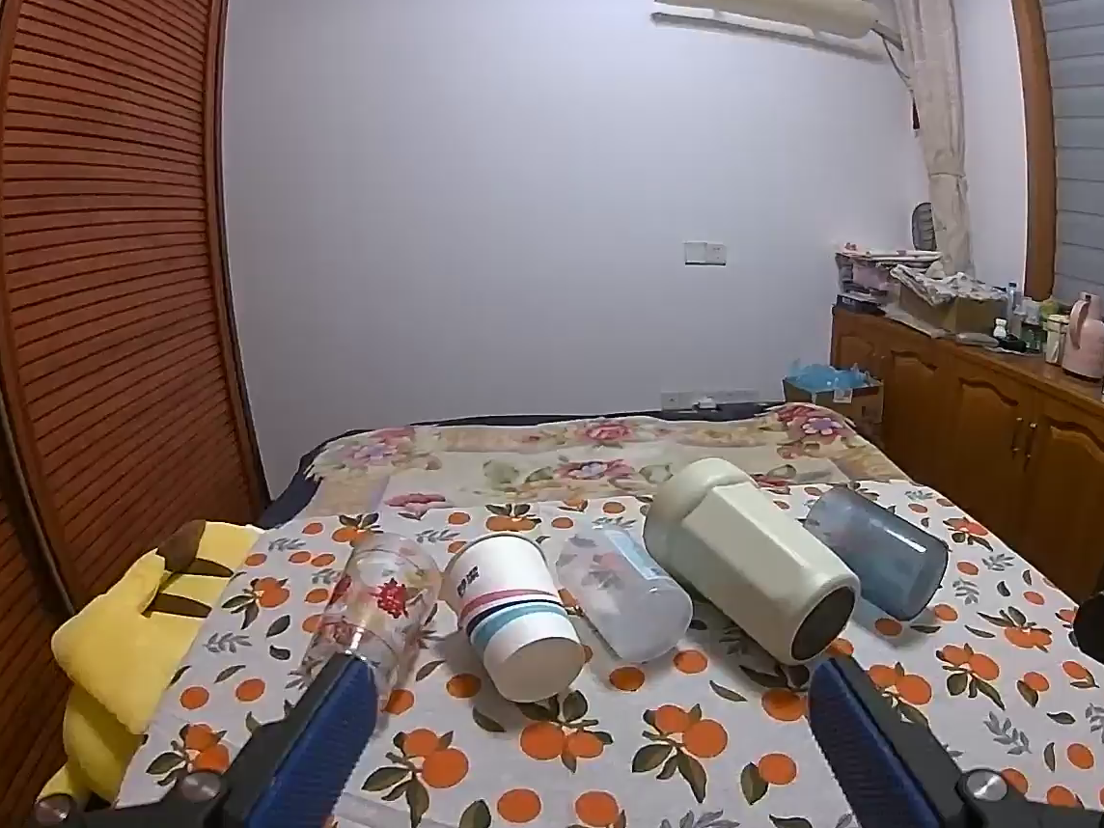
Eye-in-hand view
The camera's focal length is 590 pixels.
**So how far away from us is the blue translucent cup in this picture (inches)?**
around 14.5 inches

**Depth of the orange-print cloth near (x=600, y=824) from the viewer (inches)?**
around 9.6 inches

**What's the grasp width for the cream mug (inches)?**
around 2.9 inches

**Depth-wise, which is further back, the yellow cloth near (x=118, y=631) or the cluttered wooden sideboard?**
the cluttered wooden sideboard

